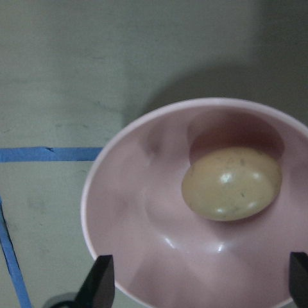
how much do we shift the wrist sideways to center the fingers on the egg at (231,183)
Right 1.9cm.
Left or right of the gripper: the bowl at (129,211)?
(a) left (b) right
a
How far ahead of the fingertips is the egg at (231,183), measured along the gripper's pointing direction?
1.2cm.
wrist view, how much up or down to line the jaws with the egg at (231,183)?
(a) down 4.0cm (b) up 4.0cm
b
